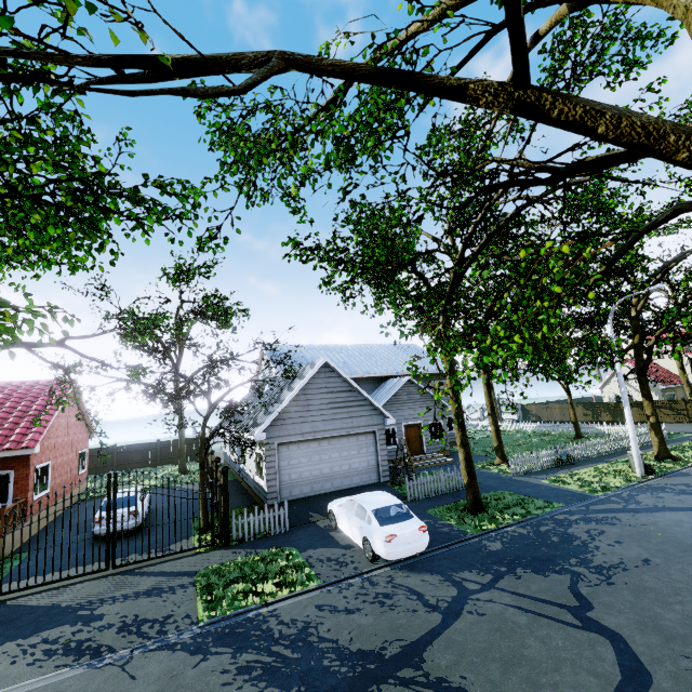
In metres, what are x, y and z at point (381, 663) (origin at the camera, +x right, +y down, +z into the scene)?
(0.63, 5.73, 6.25)

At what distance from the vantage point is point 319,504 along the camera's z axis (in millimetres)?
14602

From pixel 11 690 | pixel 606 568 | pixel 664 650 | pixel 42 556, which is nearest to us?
pixel 664 650

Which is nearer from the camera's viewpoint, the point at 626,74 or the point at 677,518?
the point at 626,74

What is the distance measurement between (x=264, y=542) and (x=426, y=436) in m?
15.0

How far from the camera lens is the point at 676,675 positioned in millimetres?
5488

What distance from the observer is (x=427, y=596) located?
8211 millimetres

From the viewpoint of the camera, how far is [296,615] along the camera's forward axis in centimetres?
790

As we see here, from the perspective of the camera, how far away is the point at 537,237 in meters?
13.3

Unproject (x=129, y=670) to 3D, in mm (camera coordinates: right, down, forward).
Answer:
(-4146, 6214, 6617)

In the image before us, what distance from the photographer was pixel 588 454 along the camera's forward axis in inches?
822

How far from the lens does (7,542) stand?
12461mm

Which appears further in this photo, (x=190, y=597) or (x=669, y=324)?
(x=669, y=324)

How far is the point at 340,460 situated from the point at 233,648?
9.56 meters

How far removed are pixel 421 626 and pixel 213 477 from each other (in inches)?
502

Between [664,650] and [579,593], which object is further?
[579,593]

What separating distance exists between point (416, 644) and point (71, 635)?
7648 millimetres

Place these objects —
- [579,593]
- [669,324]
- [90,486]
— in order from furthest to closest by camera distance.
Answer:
[90,486] → [669,324] → [579,593]

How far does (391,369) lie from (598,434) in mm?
18048

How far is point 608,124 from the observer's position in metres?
3.12

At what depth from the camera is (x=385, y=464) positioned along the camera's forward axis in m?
17.1

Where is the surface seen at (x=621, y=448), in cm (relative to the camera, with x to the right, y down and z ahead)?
(1776, 659, 2233)

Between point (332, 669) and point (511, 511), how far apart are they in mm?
9363
